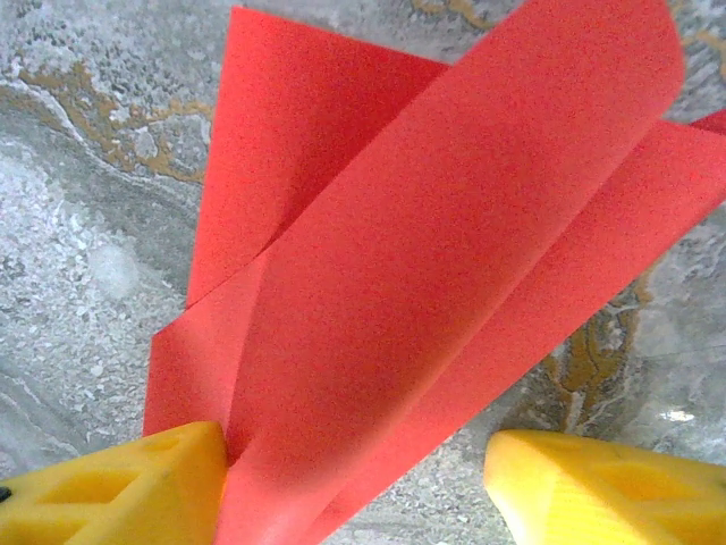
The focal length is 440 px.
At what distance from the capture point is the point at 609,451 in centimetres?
7.4

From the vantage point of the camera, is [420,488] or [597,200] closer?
[597,200]

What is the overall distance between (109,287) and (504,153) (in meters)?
0.085

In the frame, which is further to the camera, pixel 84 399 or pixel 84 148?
pixel 84 399

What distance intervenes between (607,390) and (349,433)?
50mm

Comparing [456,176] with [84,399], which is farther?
[84,399]

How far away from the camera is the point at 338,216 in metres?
0.078

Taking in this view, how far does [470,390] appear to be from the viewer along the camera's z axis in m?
0.085

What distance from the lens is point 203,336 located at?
93mm

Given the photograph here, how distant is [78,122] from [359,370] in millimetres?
73

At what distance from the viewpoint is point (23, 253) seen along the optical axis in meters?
0.098

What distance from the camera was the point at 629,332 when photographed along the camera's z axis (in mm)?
77

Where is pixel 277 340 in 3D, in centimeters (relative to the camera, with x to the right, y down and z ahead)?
(-1.7, 1.3, 8.7)

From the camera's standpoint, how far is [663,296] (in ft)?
0.244

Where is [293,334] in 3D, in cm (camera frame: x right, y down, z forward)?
(-1.4, 1.2, 8.6)

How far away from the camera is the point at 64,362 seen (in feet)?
0.346

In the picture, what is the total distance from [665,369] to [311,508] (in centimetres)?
7.6
